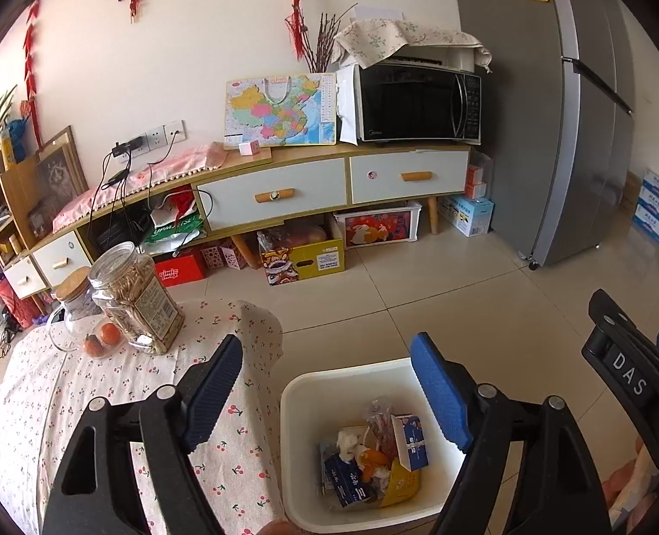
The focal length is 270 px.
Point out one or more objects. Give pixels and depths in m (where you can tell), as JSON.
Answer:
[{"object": "white bin", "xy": [298, 416], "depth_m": 0.339}, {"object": "yellow wrapper", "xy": [401, 483], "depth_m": 0.328}, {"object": "orange peel", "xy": [373, 458], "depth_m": 0.366}, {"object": "microwave", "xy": [419, 105], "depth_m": 0.674}, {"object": "glass pot", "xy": [80, 317]}, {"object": "dark blue packet", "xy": [345, 476], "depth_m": 0.354}]

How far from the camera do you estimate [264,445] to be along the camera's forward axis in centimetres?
23.8

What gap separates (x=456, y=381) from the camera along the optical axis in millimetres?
78

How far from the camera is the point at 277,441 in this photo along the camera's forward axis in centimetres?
27.3

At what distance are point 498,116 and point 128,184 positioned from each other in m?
1.39

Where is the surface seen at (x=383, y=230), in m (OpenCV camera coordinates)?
(0.208, -0.145, 1.012)

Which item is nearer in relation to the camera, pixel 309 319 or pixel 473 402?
pixel 473 402

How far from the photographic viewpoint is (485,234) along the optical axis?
3.448 feet

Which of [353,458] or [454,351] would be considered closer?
[353,458]

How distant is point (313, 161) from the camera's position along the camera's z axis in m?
0.77

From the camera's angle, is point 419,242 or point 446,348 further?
point 419,242

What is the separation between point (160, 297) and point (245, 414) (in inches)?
7.91

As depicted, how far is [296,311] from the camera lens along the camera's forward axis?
80.7 centimetres

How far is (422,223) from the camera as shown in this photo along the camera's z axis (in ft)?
3.57

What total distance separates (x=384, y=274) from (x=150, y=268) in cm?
74.3

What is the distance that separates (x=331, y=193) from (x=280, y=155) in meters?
0.21

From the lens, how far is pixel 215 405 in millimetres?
77

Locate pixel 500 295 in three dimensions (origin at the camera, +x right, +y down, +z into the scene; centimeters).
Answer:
(58.0, 9.3, 76.5)
